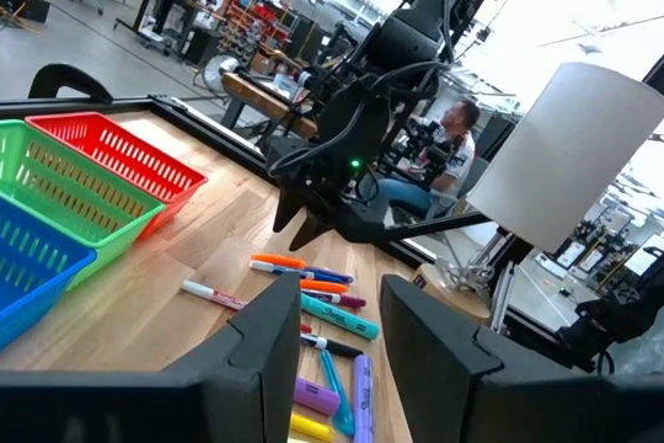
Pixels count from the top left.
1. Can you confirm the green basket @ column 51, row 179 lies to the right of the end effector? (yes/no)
No
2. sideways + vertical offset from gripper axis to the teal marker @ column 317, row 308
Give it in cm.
The sideways and vertical offset from the gripper's axis to the teal marker @ column 317, row 308 is 0.4 centimetres left and 18.5 centimetres down.
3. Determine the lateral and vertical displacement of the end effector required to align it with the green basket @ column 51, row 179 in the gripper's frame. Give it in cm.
The sideways and vertical offset from the gripper's axis to the green basket @ column 51, row 179 is 25.1 centimetres left and 2.9 centimetres down.
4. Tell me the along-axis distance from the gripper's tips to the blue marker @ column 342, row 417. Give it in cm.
In the gripper's forward direction, the gap from the tips to the blue marker @ column 342, row 417 measures 15.7 centimetres.
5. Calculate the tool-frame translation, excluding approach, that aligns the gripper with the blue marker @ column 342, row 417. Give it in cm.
The alignment correction needed for the blue marker @ column 342, row 417 in the gripper's own frame is 1.5 centimetres right and 20.6 centimetres down.
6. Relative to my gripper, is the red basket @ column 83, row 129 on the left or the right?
To reach the red basket @ column 83, row 129, the hand has to go left.
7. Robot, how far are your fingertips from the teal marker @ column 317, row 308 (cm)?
The Euclidean distance from the gripper fingertips to the teal marker @ column 317, row 308 is 34.6 centimetres.
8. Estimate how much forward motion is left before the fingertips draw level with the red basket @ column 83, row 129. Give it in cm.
Along where the gripper points, the separation between its tips and the red basket @ column 83, row 129 is 35.6 centimetres.
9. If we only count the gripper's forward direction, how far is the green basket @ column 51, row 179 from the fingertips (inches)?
Along the gripper's pointing direction, the green basket @ column 51, row 179 lies ahead of the fingertips by 10.2 inches.
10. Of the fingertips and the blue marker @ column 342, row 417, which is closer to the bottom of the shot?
The blue marker @ column 342, row 417 is closer to the bottom edge than the fingertips.
